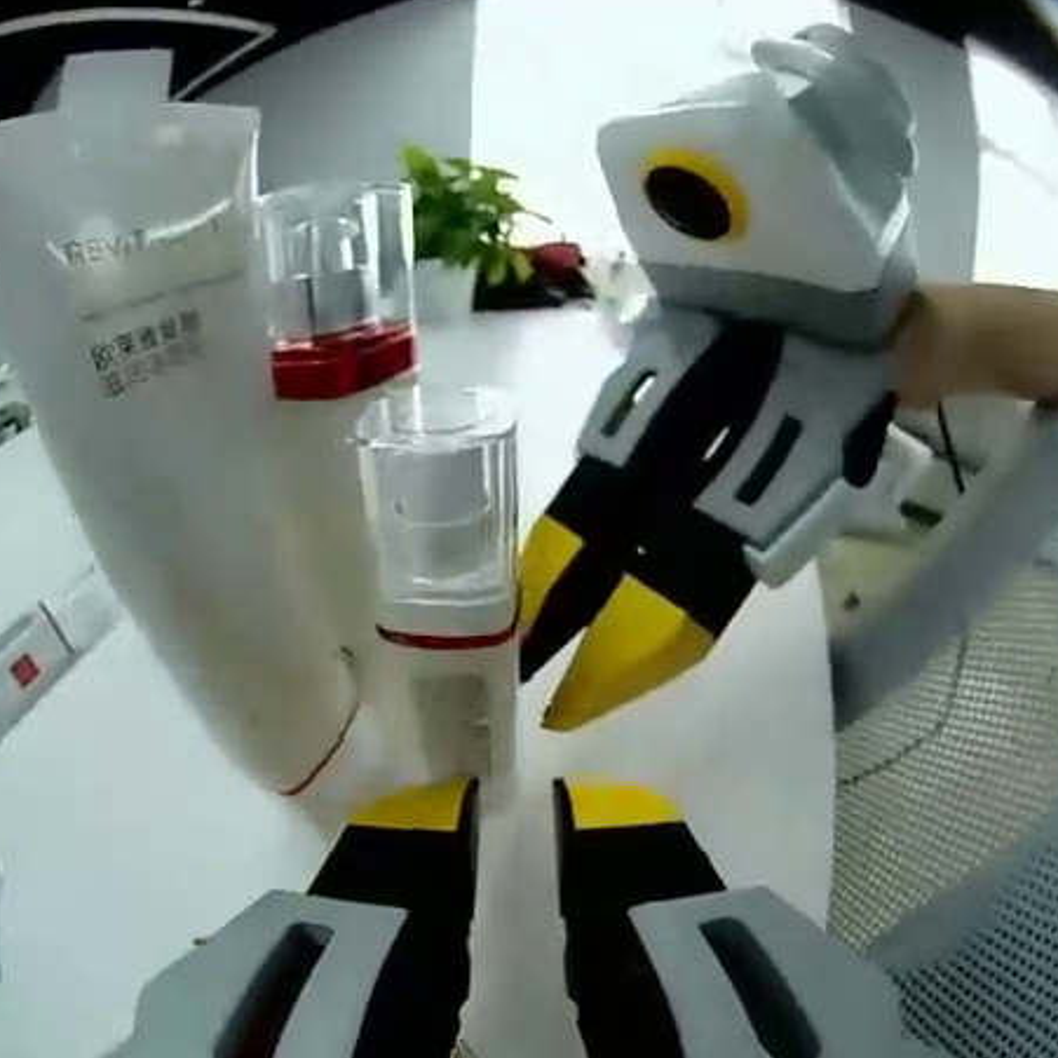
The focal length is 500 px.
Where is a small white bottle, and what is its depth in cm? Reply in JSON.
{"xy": [437, 456], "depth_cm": 7.2}
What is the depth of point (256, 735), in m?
0.099
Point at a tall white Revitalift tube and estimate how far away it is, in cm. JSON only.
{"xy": [165, 456], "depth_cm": 6.4}
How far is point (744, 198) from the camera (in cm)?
7.5
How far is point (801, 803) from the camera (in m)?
0.135
